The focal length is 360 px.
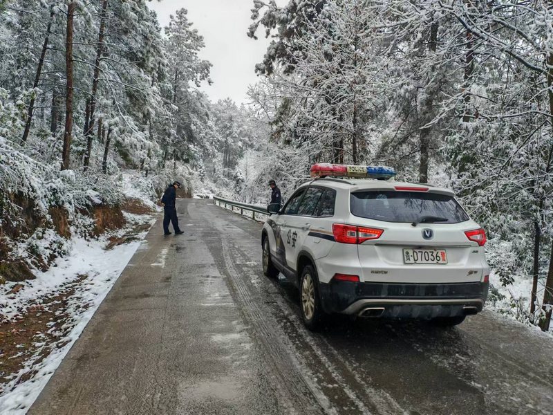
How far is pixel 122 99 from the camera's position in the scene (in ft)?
51.2

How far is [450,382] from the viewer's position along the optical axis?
3320mm

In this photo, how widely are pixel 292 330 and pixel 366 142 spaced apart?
10.1 metres

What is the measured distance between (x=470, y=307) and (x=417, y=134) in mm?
12158

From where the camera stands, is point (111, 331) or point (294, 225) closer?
point (111, 331)

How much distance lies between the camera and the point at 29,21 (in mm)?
12820

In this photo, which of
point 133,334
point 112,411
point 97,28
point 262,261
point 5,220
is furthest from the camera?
point 97,28

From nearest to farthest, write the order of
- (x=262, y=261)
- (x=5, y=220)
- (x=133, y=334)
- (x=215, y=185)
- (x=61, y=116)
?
1. (x=133, y=334)
2. (x=5, y=220)
3. (x=262, y=261)
4. (x=61, y=116)
5. (x=215, y=185)

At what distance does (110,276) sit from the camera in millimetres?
7375

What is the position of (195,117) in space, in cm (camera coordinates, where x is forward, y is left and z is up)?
(4028, 889, 996)

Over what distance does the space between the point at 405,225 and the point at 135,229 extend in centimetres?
1295

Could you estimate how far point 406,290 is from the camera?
370cm

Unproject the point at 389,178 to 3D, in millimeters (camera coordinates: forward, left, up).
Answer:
(5246, -1625, 422)

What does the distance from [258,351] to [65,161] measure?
995 cm

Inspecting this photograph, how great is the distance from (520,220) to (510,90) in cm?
309

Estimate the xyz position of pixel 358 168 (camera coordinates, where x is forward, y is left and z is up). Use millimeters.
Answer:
(5156, -1158, 552)

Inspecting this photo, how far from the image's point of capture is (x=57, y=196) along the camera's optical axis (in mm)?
8672

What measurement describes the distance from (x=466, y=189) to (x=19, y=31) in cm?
1712

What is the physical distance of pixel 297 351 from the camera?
3920 mm

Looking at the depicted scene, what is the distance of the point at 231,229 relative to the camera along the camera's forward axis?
14719 millimetres

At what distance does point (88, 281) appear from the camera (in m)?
7.09

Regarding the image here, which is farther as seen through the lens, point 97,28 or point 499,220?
point 97,28
